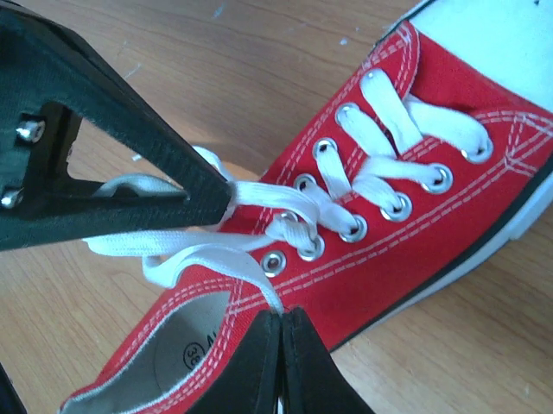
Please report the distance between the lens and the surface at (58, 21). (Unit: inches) Approximately 12.9 inches.
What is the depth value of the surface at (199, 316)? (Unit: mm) 166 millimeters from the camera.
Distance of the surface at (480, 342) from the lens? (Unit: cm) It's 13.5 centimeters away.
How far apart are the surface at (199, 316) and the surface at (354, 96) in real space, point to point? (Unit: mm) It comes to 124 millimeters.
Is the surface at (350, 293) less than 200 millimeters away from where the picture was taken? Yes
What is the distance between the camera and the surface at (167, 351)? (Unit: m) Approximately 0.170 meters.
